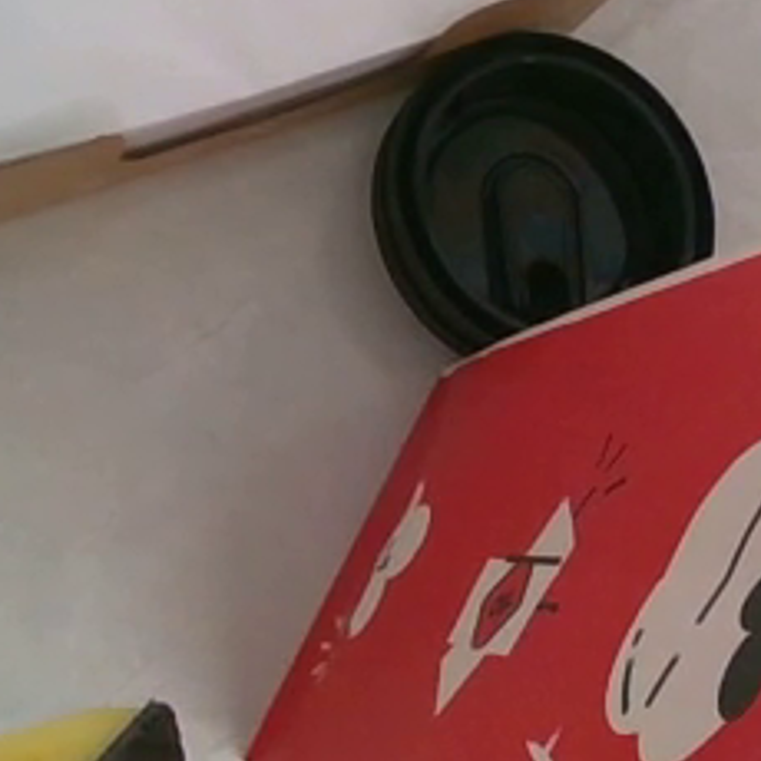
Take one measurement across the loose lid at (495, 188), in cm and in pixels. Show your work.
Real span ≈ 8.9 cm
Edges: (375, 237), (676, 115)
Span in pixels = √((676 − 375)² + (237 − 115)²) = 325 px
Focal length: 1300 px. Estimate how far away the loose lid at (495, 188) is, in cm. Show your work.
Depth = focal length × real span / span in pixels = 1300 × 8.9 / 325 = 35.6 cm
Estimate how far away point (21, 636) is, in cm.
29.6
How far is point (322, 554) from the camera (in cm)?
32.5
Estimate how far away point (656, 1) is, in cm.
39.6
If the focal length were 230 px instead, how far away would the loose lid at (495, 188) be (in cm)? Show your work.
Depth = focal length × real span / span in pixels = 230 × 8.9 / 325 = 6.3 cm
